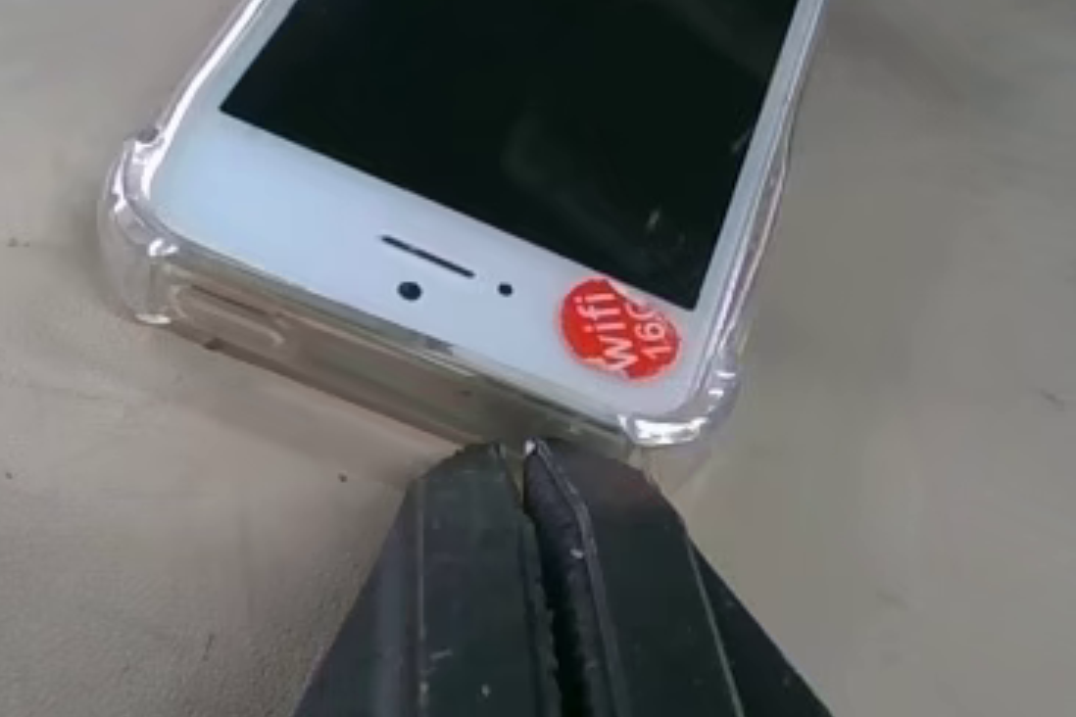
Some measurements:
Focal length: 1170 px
(1) What's the range from the camera to the white smartphone located at (486, 124) (inches)?
Solution: ~4.6 in
(2) For a two-finger grasp, how wide is the small red sticker located at (618, 333) (inches)?
Solution: ~0.4 in
(3) How far from the small red sticker located at (618, 333) is the white smartphone located at (486, 124) (inches)?
Solution: ~1.1 in
